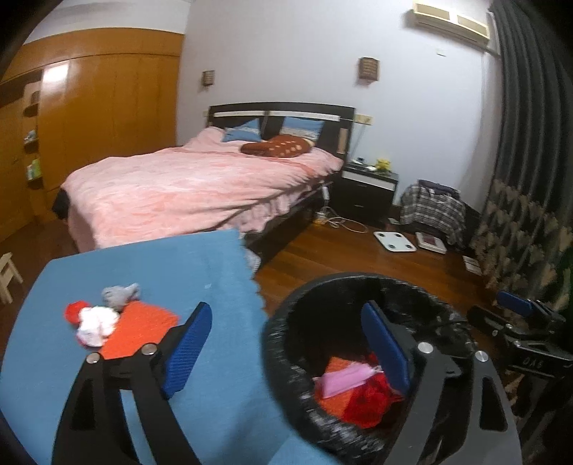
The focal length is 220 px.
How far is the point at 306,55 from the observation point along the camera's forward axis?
1.705 meters

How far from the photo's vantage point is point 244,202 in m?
0.943

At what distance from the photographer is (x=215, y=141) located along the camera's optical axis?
2108 millimetres

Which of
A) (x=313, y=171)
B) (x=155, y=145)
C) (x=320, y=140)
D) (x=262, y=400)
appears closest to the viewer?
(x=262, y=400)

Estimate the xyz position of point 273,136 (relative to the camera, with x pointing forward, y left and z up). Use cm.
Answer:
(213.6, 14.3, 114.1)

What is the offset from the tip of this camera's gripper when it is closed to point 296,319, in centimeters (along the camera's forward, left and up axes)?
(19.3, -1.5, -8.1)

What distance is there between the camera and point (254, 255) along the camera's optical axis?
26.00 inches

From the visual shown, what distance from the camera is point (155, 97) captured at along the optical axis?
2.320 metres

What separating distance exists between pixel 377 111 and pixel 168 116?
9.920 feet

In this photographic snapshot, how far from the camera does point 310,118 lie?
1954 mm

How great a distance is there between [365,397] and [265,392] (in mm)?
189

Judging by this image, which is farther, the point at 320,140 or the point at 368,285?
the point at 320,140

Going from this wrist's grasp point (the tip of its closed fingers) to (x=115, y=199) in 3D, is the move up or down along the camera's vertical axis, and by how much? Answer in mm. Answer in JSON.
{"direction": "up", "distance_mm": 192}

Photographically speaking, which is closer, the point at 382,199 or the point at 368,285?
the point at 368,285

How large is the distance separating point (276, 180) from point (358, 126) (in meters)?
1.305

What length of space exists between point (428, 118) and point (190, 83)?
3230 millimetres

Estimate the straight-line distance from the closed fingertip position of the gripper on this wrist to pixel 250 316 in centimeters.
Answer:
22.2

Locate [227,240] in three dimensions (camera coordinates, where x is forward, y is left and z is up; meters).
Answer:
(0.517, 0.143, 0.007)

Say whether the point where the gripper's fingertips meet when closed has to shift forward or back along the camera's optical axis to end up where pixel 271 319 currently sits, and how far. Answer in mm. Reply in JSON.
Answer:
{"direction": "forward", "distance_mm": 165}

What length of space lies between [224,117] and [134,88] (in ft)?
5.069

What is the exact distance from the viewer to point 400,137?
1.698m

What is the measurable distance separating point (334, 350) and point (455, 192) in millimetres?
1931

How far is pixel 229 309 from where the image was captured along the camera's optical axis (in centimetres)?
33.5

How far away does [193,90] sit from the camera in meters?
2.490

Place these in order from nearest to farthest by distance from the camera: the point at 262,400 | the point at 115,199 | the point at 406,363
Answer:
the point at 406,363
the point at 262,400
the point at 115,199

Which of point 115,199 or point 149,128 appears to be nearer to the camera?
point 115,199

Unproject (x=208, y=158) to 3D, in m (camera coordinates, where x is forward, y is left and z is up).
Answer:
(1.378, 0.538, 0.592)
